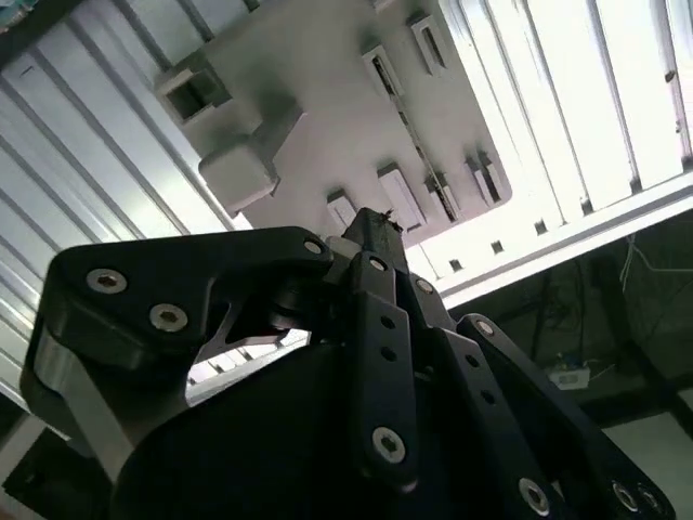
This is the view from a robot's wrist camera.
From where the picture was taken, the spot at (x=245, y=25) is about two hundred ninety-six millimetres away.
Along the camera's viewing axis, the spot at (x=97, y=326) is sixty-seven millimetres out.
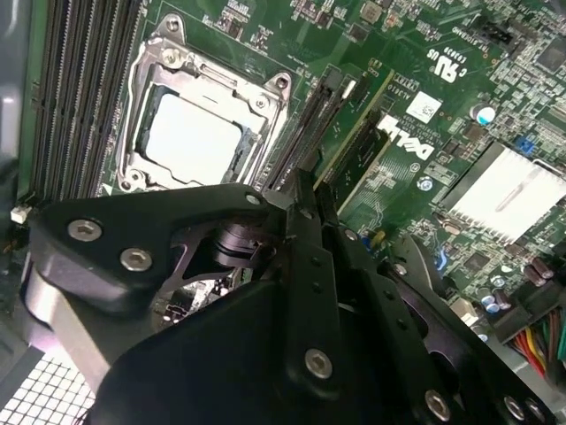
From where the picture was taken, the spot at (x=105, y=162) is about one hundred ninety-nine millimetres away.
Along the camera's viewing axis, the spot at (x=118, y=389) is fifty-two millimetres out.
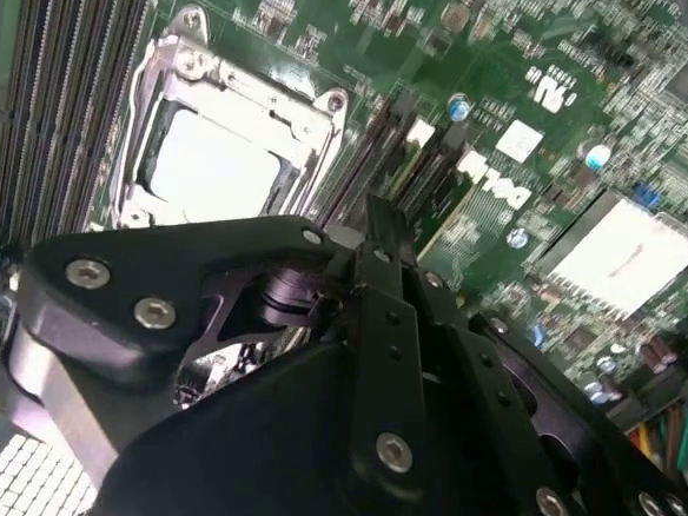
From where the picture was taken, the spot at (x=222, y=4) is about one hundred fifty-four millimetres away.
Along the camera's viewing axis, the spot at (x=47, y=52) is one hundred sixty-five millimetres out.
